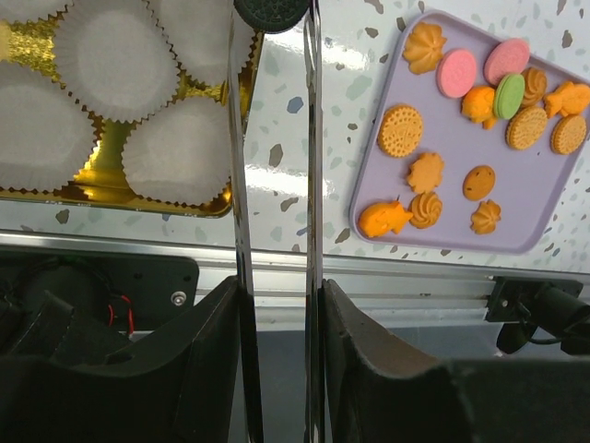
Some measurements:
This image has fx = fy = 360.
Operator: Compared with the spot at (183, 306), is the spot at (53, 111) farther from the camera? (Y/N)
Robot: N
Operator: is the spot at (406, 253) nearer to camera compared to the spot at (213, 402)
(Y/N)
Robot: N
Operator: So is the spot at (391, 28) further from the camera than 28in, would you say? (Y/N)
Robot: N
Operator: Quick one: depth of the spot at (246, 292)?
Robot: around 4.9in
Operator: Depth estimate for the spot at (382, 259), please.
Robot: around 16.0in
Operator: What's the as-the-crow-flies distance from the spot at (183, 306) to the spot at (406, 253)?
Robot: around 9.8in
